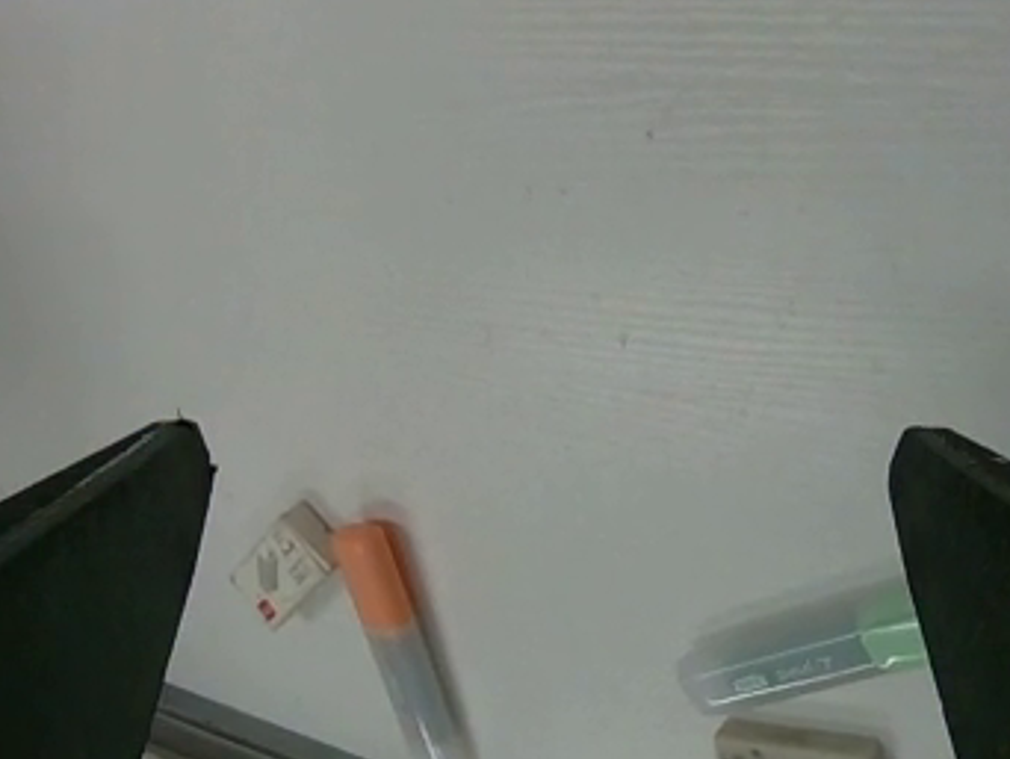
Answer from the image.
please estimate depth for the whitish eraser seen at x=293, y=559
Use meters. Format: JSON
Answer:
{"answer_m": 0.468}
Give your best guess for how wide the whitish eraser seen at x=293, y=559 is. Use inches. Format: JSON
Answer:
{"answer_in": 1.1}
